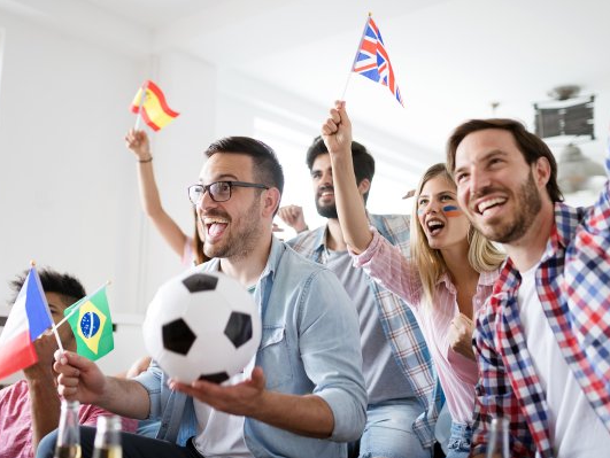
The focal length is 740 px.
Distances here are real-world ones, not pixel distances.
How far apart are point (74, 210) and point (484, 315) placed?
3.42 metres

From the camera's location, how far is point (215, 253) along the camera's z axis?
2000mm

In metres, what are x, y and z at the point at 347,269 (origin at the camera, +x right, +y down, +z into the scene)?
(0.16, 0.15, 2.73)

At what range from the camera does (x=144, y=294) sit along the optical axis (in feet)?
15.6

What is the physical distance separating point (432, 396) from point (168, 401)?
853mm

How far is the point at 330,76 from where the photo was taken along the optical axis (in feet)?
19.1

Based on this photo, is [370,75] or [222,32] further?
[222,32]

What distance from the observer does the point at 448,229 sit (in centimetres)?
225

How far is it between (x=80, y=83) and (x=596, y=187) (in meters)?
4.05

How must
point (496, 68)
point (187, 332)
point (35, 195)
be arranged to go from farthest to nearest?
point (496, 68)
point (35, 195)
point (187, 332)

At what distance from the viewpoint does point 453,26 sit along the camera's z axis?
196 inches

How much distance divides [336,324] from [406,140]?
233 inches

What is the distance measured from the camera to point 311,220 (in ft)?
22.1

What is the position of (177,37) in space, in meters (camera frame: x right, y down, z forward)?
(-0.83, -1.26, 4.81)

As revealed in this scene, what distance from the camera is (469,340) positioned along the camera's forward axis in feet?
6.18

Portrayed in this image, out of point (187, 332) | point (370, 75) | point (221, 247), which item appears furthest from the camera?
point (370, 75)

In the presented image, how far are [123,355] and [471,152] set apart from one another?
2.70 m

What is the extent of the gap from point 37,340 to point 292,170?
465 cm

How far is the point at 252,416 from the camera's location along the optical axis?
1448mm

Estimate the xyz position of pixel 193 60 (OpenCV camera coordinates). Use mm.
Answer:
(-763, -1156, 5030)

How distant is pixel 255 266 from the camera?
80.5 inches

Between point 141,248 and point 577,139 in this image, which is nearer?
point 141,248

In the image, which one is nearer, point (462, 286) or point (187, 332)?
point (187, 332)
